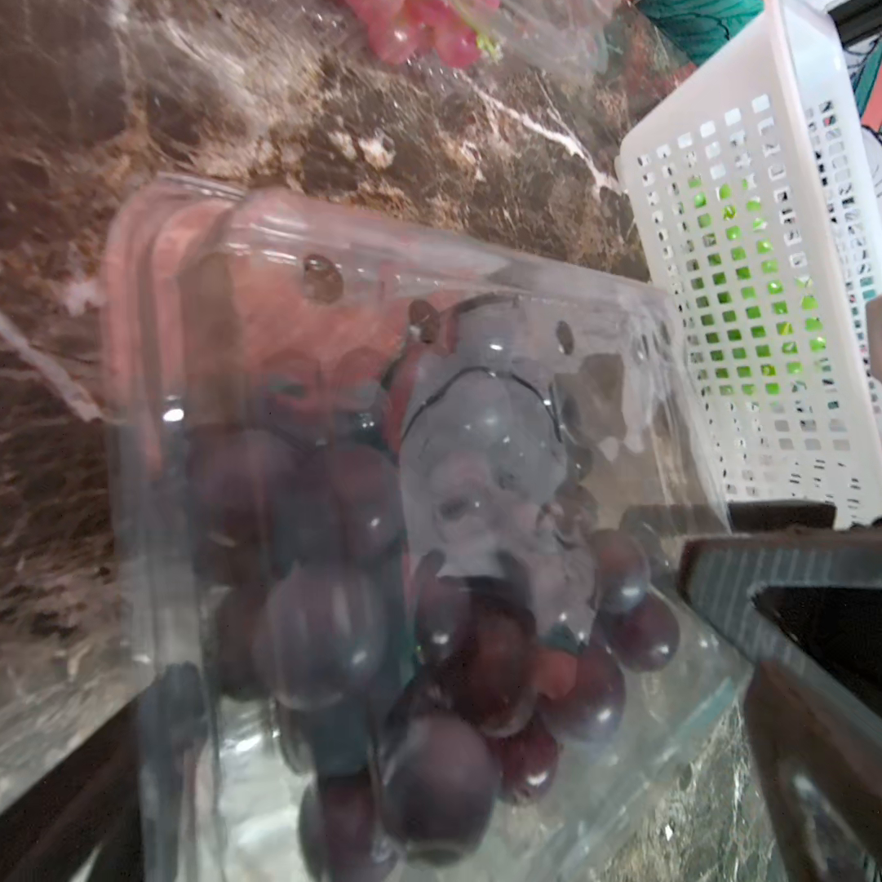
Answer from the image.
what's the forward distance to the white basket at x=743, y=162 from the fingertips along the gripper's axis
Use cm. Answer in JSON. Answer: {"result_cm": 23.0}
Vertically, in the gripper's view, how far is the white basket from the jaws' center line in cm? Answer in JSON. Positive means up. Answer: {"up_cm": 5.3}
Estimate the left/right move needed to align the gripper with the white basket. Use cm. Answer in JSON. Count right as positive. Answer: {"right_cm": 13.7}
